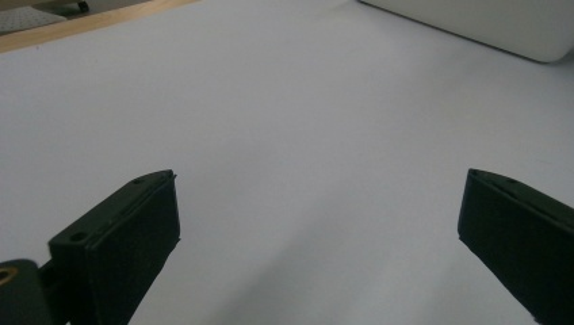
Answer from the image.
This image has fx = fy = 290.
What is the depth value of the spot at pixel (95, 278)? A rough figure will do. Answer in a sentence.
Along the camera's viewing axis, the spot at pixel (95, 278) is 6 centimeters out.
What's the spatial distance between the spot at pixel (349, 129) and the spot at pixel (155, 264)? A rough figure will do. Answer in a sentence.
A straight line from the spot at pixel (349, 129) to the spot at pixel (155, 264) would be 18 centimeters long.
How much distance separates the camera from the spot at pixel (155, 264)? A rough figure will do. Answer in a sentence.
The range from the camera to the spot at pixel (155, 264) is 8 centimeters.
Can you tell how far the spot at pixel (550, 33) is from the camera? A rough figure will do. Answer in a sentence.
The depth at the spot at pixel (550, 33) is 30 centimeters.
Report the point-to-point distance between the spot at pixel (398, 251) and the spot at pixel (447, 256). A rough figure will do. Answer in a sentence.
The 3D distance between the spot at pixel (398, 251) and the spot at pixel (447, 256) comes to 3 centimeters.
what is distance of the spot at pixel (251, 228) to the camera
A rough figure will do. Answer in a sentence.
The distance between the lens and the spot at pixel (251, 228) is 17 centimeters.
